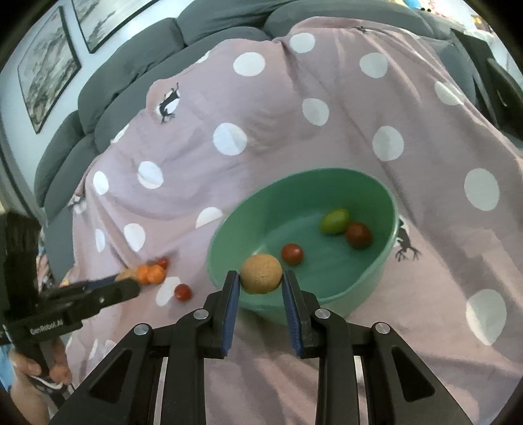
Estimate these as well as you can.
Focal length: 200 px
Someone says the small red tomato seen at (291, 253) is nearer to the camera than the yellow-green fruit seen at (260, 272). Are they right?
No.
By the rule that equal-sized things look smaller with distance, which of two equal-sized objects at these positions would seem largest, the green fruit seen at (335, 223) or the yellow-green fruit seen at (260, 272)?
The yellow-green fruit.
